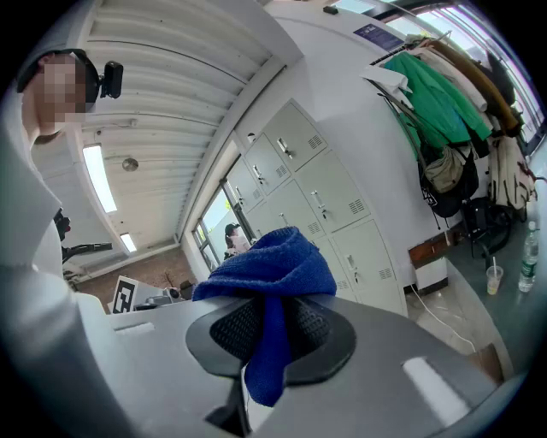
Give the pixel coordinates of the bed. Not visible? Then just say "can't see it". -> can't see it
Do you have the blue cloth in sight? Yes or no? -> yes
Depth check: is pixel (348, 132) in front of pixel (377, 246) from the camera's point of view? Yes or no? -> no
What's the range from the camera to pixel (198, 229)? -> about 3706 millimeters
